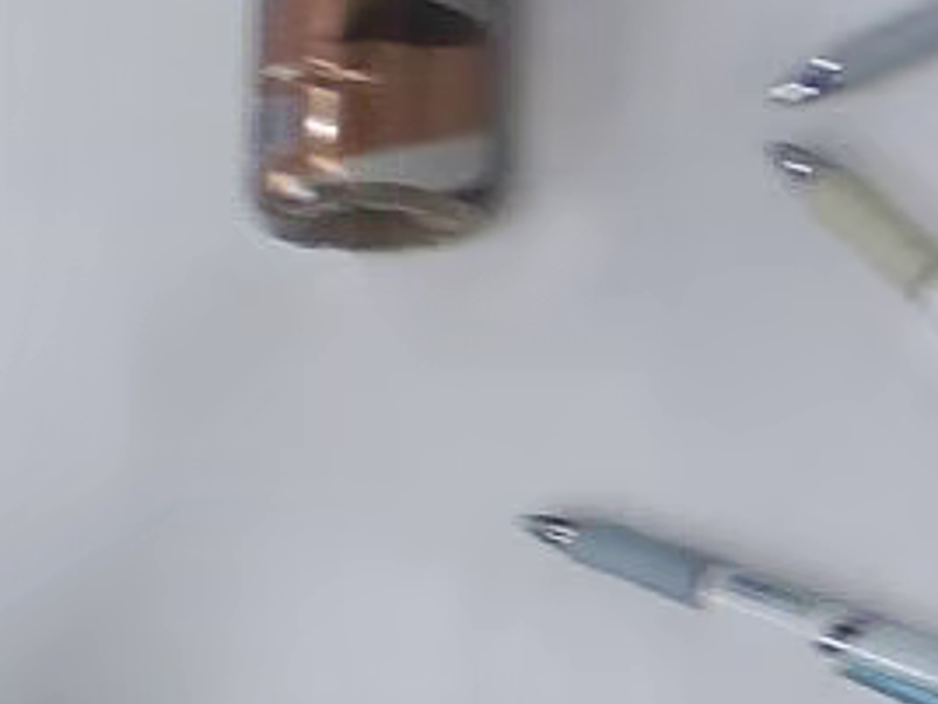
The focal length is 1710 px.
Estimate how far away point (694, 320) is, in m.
0.405
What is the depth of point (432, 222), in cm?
43.5
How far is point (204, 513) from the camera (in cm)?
48.8
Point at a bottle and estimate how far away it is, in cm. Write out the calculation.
Position in the image: (383, 22)
Opposite edges: (258, 10), (514, 15)
Apparent size = √((514 − 258)² + (15 − 10)²) = 256 px
Physical size ≈ 6.5 cm
Distance = focal length × physical size ÷ apparent size = 1710 × 6.5 ÷ 256 = 43.4 cm
